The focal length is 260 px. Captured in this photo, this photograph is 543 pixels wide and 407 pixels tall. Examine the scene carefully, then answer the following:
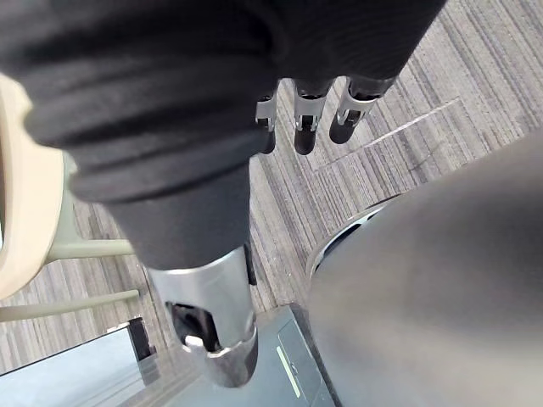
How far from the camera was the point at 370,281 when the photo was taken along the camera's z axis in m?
0.126

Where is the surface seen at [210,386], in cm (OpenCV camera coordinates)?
(-6.9, 22.6, 33.0)

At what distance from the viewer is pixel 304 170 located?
2.036 ft

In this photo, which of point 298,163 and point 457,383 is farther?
point 298,163

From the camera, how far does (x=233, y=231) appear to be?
6.4 cm

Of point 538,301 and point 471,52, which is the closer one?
point 538,301

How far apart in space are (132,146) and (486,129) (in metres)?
0.656

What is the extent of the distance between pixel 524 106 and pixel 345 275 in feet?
1.937

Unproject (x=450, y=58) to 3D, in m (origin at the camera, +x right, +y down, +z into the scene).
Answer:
(0.377, -0.311, 0.519)

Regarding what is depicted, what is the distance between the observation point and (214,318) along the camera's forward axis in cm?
6.8

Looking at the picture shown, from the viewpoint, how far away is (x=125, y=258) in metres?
0.849

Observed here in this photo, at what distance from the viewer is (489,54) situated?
19.42 inches

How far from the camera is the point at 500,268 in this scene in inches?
2.97

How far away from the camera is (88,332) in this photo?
0.935 m

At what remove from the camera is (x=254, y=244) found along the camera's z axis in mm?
664

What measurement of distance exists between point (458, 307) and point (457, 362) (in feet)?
0.056

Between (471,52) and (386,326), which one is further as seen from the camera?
(471,52)

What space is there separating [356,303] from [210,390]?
29.0 centimetres

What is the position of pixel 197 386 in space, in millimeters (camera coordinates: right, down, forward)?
(-82, 216, 315)

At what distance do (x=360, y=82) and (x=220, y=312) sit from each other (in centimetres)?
10.9

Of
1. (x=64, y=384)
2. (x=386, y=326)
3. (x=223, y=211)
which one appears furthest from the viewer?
(x=64, y=384)

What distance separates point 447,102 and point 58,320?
4.719 ft

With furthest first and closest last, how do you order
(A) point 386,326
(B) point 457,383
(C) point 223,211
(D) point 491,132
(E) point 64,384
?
1. (E) point 64,384
2. (D) point 491,132
3. (A) point 386,326
4. (B) point 457,383
5. (C) point 223,211
